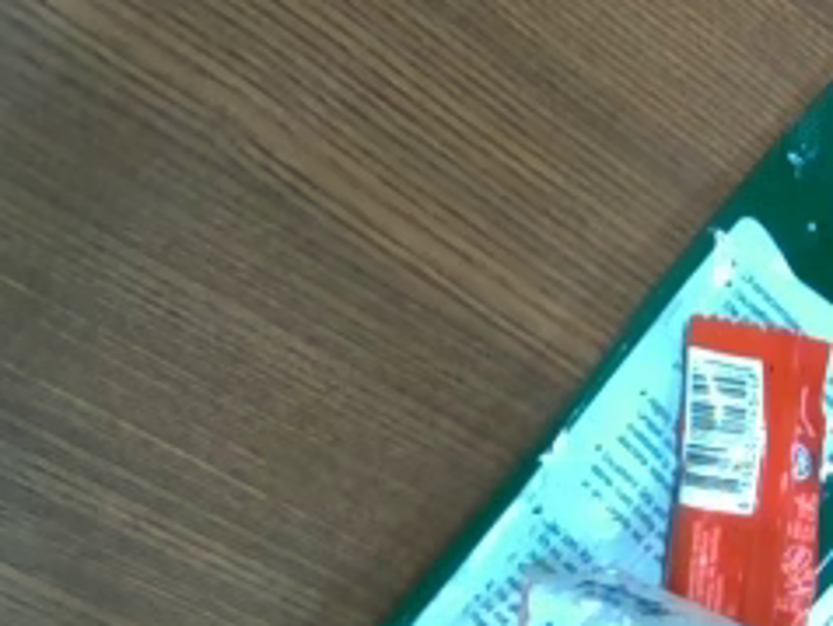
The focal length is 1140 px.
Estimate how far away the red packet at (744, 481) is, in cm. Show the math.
True span ≈ 2.8 cm
Opposite edges: (681, 475), (817, 488)
Apparent span = √((817 - 681)² + (488 - 475)²) = 137 px
Distance from the camera = focal length · true span / apparent span = 1140 · 2.8 / 137 = 23.3 cm
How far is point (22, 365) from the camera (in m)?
0.223
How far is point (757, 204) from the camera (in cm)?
25.2
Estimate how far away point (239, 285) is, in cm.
23.2
